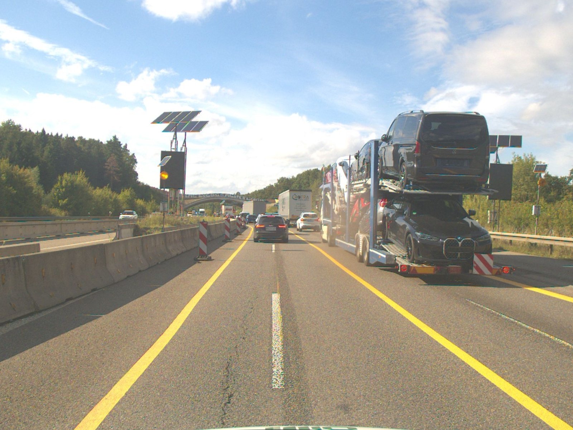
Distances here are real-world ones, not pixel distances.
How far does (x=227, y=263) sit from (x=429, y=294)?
7697 millimetres

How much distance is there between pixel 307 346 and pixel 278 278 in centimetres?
708

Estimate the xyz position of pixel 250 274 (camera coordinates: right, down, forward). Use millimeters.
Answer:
(-905, 1417, 14392)

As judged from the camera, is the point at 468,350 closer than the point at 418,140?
Yes

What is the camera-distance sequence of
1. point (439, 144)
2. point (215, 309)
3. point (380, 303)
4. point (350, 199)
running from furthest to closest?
point (350, 199) > point (439, 144) > point (380, 303) > point (215, 309)

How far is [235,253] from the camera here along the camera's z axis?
21.6m

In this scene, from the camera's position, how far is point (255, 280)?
42.5 feet

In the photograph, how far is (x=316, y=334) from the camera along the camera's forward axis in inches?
286

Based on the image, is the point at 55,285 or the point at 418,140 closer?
the point at 55,285

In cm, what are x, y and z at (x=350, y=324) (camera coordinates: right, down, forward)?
(88, 146, 807)

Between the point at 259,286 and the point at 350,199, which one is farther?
the point at 350,199

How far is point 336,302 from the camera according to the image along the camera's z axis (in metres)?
10.0

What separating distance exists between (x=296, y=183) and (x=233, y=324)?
55972 millimetres

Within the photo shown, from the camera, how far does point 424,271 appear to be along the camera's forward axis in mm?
12767

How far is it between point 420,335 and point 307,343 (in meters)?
1.50

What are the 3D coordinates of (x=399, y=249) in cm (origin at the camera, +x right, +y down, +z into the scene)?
(294, 85, 1514)

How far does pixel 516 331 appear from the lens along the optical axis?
25.3 feet

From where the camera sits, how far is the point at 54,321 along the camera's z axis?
7983mm

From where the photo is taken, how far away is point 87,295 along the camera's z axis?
34.2 ft

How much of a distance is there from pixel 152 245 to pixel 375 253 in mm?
6382

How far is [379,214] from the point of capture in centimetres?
1605

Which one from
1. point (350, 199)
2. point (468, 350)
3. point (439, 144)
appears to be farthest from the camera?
point (350, 199)

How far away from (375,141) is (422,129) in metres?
3.33
